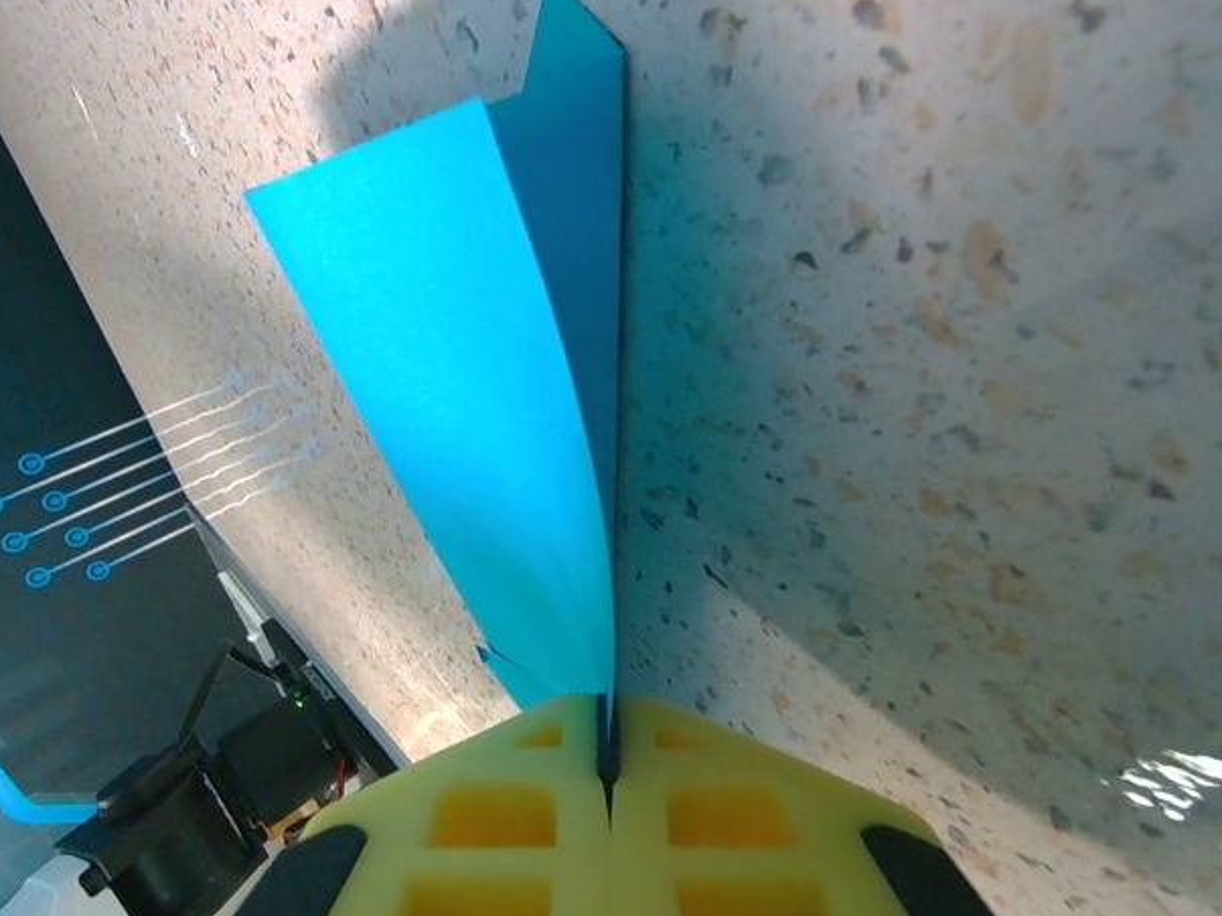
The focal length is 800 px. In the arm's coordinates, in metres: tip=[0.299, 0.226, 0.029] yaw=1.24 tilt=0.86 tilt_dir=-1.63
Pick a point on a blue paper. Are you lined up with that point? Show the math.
Blue paper: pixel (446, 252)
Going straight down, the gripper lands at: (744, 629)
Offset right in the picture ≈ -0.041 m
Offset up in the picture ≈ 0.044 m
Picture right, in the arm's axes = (cos(yaw), sin(yaw)) = (cos(1.24), sin(1.24)) = (0.325, 0.946)
Picture up, in the arm's axes = (-sin(yaw), cos(yaw)) = (-0.946, 0.325)
Move = offset right × picture right + offset up × picture up = -0.041 × (0.325, 0.946) + 0.044 × (-0.946, 0.325) = (-0.055, -0.024) m
Target = tip + move = (0.299, 0.226) + (-0.055, -0.024) = (0.244, 0.202) m
Length of the move = √((-0.055)² + (-0.024)²) = 0.060 m
Lined up (within 0.02 m)? 0.060 ≥ 0.02, so no
